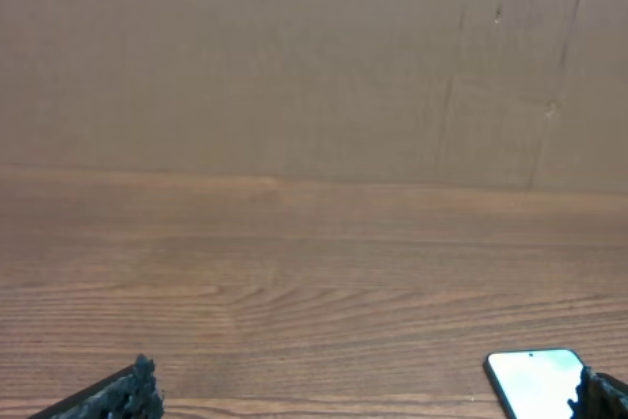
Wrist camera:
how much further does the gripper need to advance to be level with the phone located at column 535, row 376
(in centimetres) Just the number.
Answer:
17.3
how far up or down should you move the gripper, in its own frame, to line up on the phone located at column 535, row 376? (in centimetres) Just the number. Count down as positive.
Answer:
16.4
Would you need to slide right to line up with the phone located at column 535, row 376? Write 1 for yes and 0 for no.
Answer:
1
